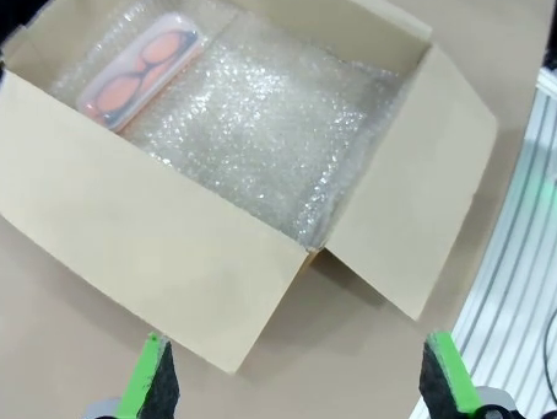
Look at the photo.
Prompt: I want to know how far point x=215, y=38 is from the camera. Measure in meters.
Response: Around 0.499 meters.

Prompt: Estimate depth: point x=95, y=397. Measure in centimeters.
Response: I'd estimate 37.2 centimeters.

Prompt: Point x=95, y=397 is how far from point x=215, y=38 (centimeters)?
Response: Estimated: 41.3 centimeters.

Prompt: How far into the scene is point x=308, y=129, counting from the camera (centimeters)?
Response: Looks like 47.3 centimeters.

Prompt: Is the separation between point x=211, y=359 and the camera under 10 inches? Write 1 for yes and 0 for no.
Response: 0

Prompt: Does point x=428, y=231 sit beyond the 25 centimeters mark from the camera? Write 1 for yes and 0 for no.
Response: 1

